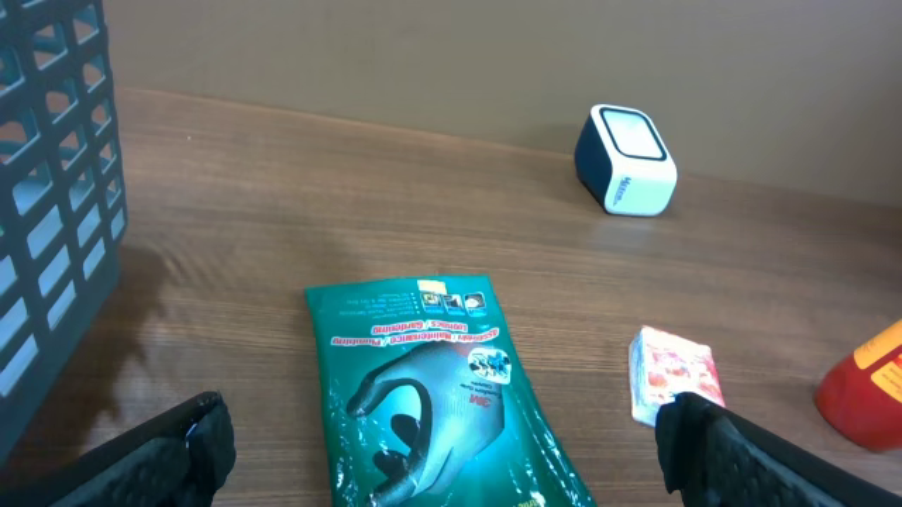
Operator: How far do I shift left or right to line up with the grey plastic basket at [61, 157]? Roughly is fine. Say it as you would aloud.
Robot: left eighteen centimetres
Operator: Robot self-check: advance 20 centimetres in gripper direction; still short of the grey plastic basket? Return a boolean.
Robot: false
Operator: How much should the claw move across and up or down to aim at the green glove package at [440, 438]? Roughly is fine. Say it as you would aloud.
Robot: left one centimetre, down twelve centimetres
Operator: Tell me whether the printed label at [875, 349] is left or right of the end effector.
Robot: right
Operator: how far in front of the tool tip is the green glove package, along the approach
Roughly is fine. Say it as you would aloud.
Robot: eleven centimetres
